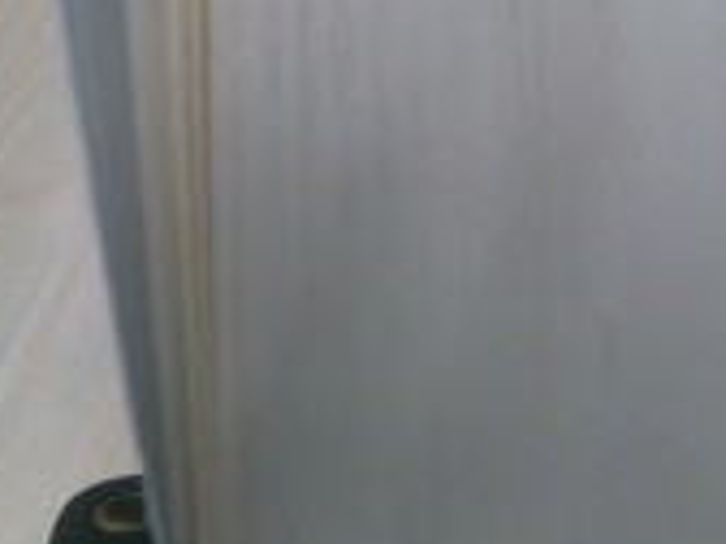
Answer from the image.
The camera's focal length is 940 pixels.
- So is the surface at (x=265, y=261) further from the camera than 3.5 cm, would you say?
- Yes.
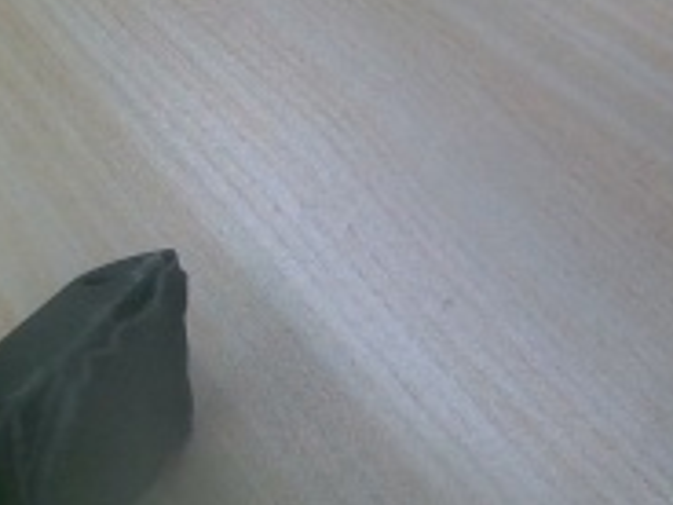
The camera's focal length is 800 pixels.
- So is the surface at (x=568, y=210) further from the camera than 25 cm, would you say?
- No.
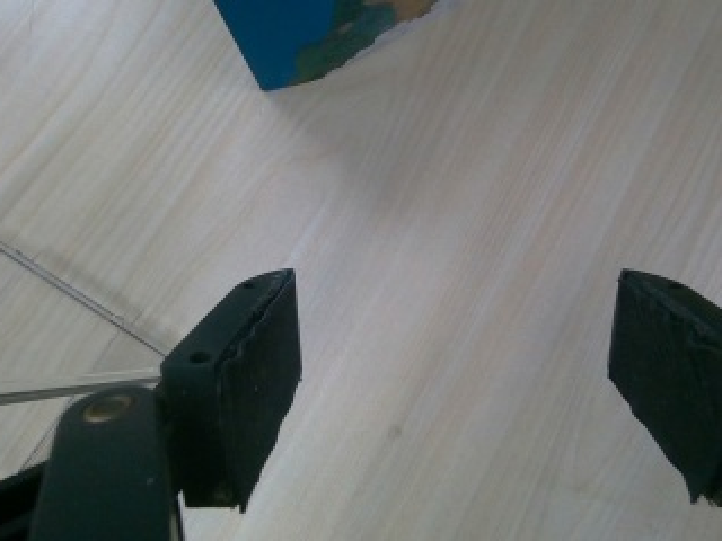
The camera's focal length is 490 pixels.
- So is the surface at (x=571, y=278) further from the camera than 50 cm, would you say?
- No.
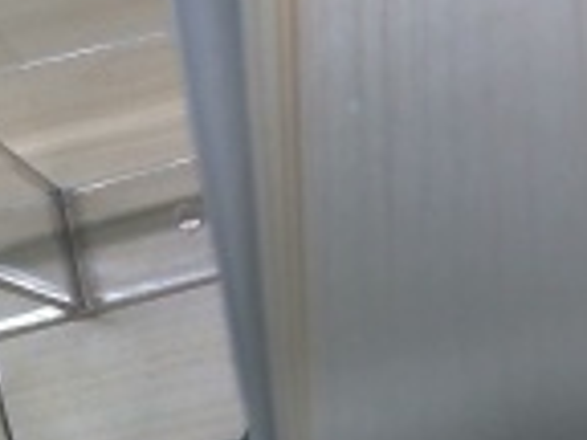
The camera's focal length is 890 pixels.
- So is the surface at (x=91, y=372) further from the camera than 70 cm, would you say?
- No.
